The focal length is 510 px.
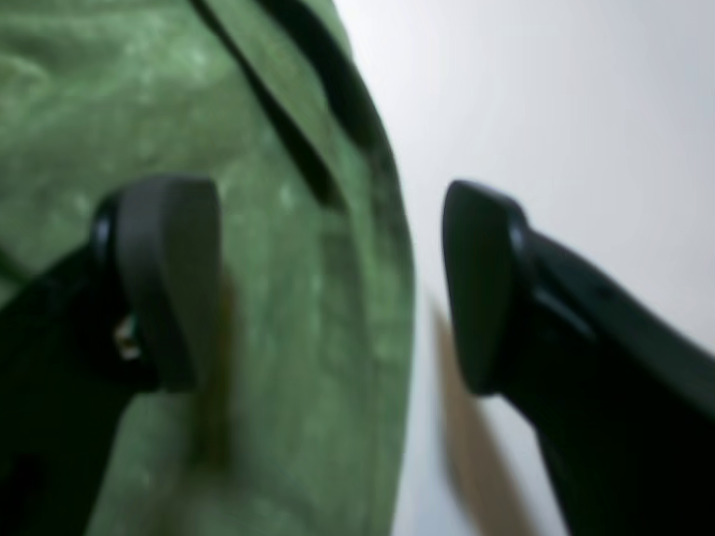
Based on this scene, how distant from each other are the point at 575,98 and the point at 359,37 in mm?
64

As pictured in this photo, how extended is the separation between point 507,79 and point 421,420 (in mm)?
97

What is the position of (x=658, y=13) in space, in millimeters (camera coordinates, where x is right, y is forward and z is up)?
(87, 151, 74)

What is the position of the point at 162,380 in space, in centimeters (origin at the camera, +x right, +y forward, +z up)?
(-3.4, 8.8, -2.0)

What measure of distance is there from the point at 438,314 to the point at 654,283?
6.4 centimetres

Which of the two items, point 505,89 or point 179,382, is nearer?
point 179,382

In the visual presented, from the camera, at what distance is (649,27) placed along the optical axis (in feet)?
0.492

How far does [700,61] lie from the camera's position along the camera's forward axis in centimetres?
15.0

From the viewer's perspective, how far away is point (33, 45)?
0.398 ft

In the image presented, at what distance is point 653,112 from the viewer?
14.8cm

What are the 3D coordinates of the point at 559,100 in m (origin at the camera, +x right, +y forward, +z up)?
(0.057, 0.147, 0.048)

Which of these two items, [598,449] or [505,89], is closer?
[598,449]

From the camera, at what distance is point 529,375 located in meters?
0.084

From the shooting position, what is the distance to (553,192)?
5.71 inches

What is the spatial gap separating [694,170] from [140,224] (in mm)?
148

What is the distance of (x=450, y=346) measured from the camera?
13.0 cm

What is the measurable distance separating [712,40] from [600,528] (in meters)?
0.147

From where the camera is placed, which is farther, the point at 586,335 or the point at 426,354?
the point at 426,354

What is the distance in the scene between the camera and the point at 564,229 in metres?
0.144

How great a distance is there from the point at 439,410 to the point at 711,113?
11.4 cm

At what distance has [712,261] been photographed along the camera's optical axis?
0.478 ft
